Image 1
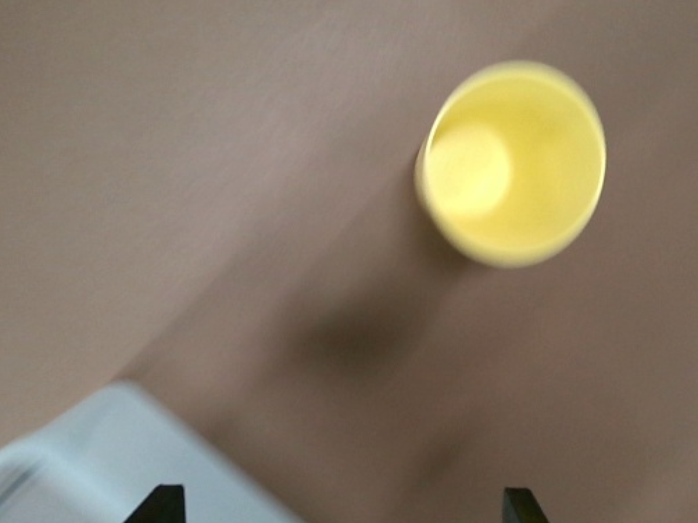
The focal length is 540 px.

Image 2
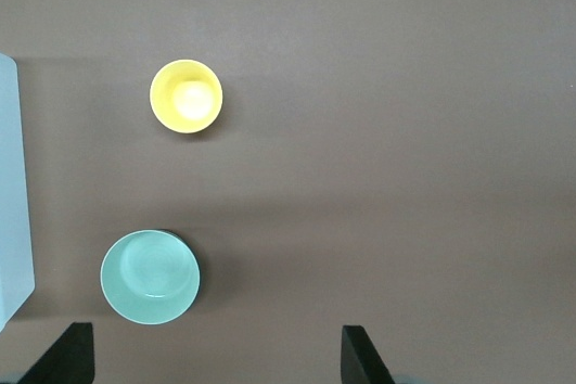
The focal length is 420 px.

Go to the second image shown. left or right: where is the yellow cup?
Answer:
left
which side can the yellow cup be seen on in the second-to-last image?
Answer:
right
